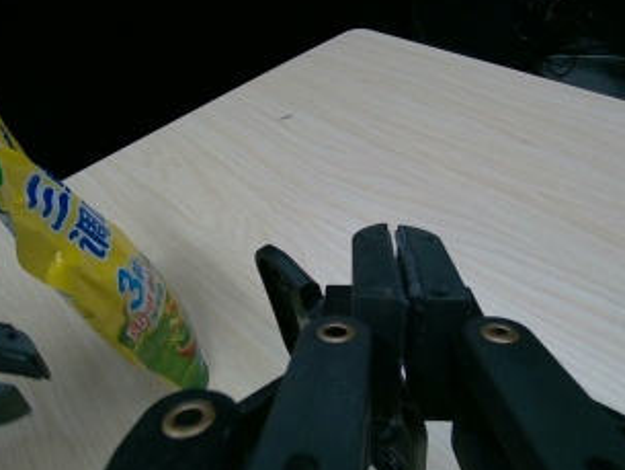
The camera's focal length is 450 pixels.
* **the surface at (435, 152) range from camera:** 40 centimeters
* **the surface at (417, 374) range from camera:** 8 centimeters
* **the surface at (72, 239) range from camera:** 20 centimeters
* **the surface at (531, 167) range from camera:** 36 centimeters
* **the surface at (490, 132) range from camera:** 41 centimeters
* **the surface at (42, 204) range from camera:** 19 centimeters
